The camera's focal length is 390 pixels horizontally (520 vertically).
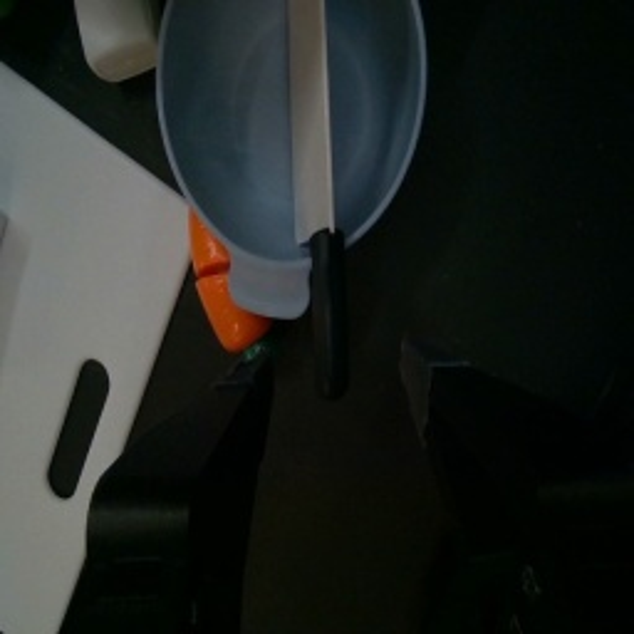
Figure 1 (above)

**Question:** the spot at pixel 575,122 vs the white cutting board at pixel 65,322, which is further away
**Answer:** white cutting board at pixel 65,322

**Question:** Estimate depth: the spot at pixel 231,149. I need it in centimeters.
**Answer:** 21.5

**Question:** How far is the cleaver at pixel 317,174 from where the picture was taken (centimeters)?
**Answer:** 17.1

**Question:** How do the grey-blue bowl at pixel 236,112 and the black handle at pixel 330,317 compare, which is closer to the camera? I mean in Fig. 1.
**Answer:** black handle

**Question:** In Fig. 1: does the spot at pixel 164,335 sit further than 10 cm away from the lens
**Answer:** yep

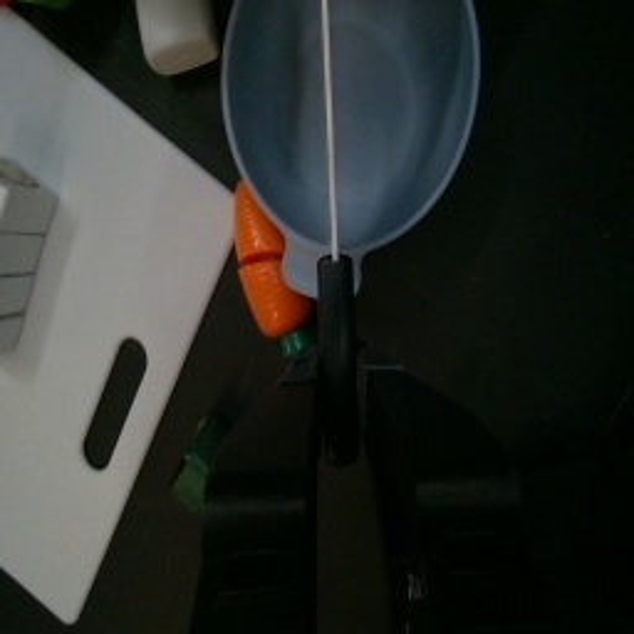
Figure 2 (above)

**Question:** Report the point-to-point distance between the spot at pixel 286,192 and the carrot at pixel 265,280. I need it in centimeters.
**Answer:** 3.9

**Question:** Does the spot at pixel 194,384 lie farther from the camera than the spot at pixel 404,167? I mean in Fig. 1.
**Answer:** yep

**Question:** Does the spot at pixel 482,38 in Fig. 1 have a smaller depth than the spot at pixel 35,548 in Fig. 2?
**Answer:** yep

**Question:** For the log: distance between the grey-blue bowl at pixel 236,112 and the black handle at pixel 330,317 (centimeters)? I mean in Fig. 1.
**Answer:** 11.5

